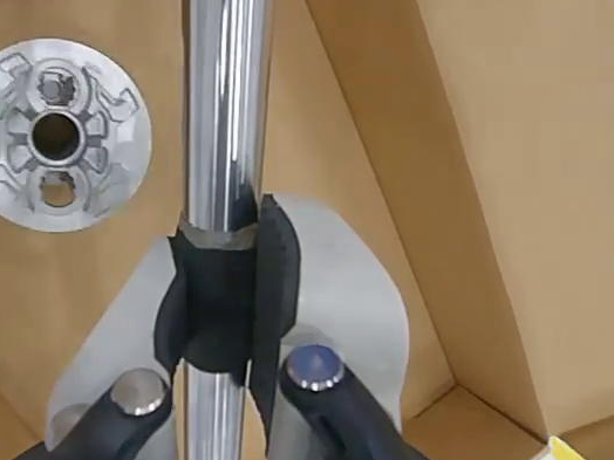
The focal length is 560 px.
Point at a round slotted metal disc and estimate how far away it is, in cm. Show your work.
Location: (49, 123)
Endpoints: (52, 39), (52, 231)
Apparent size = 231 − 39 = 192 px
Actual size ≈ 5.9 cm
Distance from the camera = focal length × actual size / apparent size = 560 × 5.9 / 192 = 17.2 cm
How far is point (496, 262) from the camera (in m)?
0.235
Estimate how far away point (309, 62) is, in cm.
25.2
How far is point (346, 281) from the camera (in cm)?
9.7
